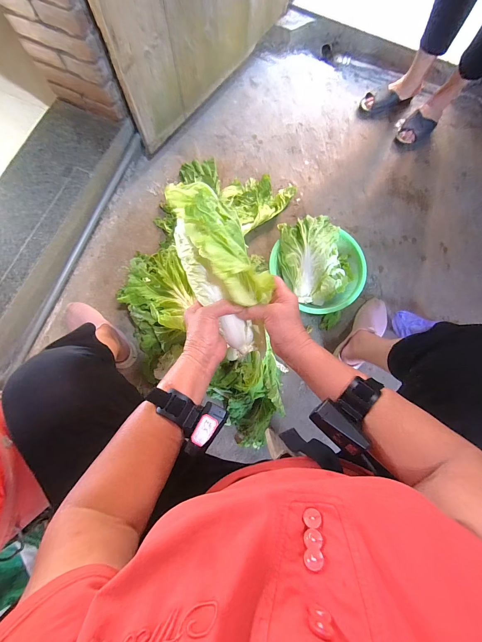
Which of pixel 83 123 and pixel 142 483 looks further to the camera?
pixel 83 123

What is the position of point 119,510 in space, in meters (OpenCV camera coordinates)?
(-0.132, 0.207, 0.304)

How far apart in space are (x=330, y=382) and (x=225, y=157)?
0.96m

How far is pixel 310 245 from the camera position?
2.646 ft

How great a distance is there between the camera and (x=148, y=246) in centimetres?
92.8

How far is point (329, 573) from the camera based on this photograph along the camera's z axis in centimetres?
17.6

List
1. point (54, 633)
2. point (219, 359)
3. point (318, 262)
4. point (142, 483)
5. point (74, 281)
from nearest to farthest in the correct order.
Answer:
point (54, 633) → point (142, 483) → point (219, 359) → point (318, 262) → point (74, 281)

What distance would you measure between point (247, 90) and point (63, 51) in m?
0.67

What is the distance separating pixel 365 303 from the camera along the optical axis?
890mm

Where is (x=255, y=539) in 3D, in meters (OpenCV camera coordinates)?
(0.010, 0.150, 0.191)

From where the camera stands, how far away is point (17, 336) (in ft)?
2.60

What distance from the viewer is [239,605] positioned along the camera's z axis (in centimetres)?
16.1

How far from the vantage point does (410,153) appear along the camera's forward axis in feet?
3.41

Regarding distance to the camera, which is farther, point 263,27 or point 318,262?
point 263,27

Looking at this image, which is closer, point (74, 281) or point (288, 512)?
point (288, 512)

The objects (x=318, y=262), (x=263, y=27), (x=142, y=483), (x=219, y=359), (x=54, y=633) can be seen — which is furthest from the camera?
(x=263, y=27)

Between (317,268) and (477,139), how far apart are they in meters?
0.94

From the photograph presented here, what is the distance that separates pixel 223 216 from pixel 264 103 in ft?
3.21

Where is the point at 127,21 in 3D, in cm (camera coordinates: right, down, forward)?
(-26.2, -69.3, 64.4)

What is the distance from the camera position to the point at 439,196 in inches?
39.73

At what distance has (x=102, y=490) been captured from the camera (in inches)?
12.06

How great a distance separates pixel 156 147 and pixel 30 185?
407 mm

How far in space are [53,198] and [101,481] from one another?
81.4cm
